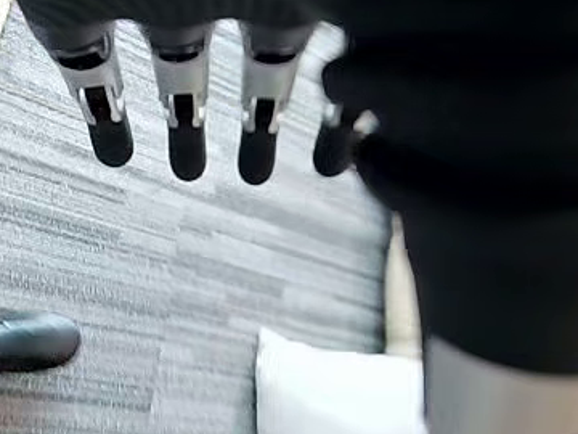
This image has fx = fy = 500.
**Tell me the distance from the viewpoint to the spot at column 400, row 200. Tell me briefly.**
6.2 cm.

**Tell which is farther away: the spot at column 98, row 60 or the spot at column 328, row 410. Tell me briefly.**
The spot at column 328, row 410 sits farther back.

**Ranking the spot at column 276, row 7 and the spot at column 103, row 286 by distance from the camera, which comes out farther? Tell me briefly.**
That's the spot at column 103, row 286.

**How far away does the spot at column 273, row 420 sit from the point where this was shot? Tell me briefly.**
Estimated at 69.7 cm.

